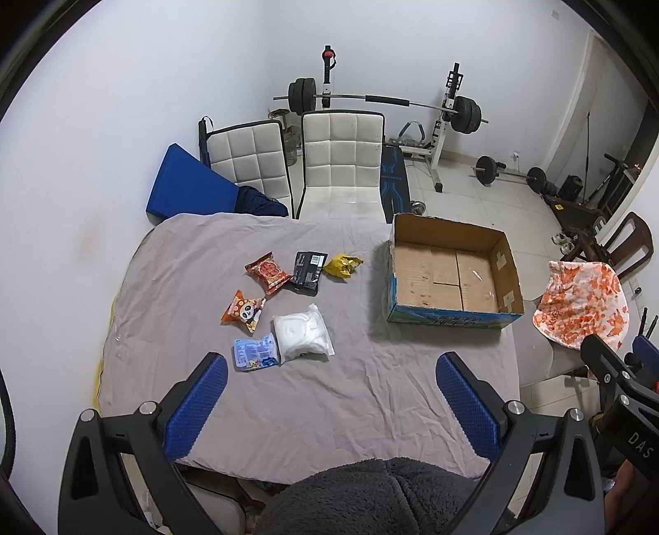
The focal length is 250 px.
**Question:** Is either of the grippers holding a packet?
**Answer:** No, neither is.

**Question:** Calculate the distance from the red packet located at (269, 273) to the yellow packet located at (343, 264).
**Answer:** Approximately 19.0 cm

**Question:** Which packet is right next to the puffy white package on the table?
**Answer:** The light blue packet is next to it.

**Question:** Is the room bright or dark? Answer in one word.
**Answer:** Bright

**Question:** Find the distance between the yellow packet located at (343, 264) and the camera.
**Answer:** Approximately 62.1 cm

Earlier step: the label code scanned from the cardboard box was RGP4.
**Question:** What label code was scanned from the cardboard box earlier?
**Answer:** RGP4

